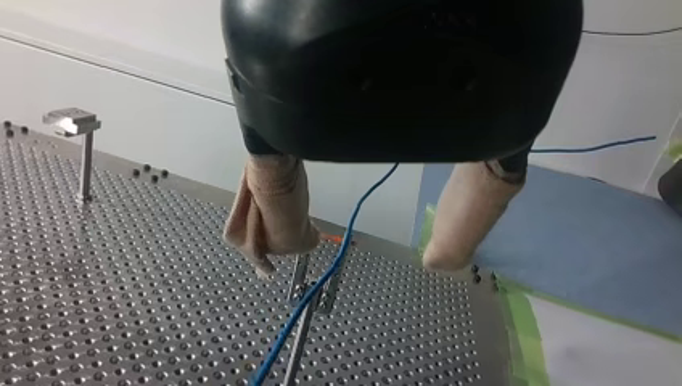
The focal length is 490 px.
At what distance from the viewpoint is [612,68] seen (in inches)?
47.82

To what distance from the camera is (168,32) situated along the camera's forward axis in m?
1.394

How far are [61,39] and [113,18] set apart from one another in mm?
178

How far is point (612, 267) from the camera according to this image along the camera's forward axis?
847 millimetres

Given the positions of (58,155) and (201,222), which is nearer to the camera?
(201,222)

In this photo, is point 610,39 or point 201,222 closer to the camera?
point 201,222

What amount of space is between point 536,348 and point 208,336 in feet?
1.230

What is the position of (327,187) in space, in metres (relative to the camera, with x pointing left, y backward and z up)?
(0.046, -1.173, 0.050)

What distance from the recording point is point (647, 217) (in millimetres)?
1035

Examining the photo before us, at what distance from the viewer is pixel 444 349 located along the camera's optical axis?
0.533m

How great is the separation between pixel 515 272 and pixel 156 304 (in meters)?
0.549

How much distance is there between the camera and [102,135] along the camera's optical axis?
1255mm

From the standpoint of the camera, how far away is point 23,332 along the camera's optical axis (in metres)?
0.403

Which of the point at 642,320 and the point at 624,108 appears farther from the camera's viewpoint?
the point at 624,108

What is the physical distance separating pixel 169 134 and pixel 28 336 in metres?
0.901

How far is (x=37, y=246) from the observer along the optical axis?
51.0 centimetres

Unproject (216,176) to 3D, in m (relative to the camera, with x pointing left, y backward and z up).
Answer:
(0.332, -1.244, 0.082)
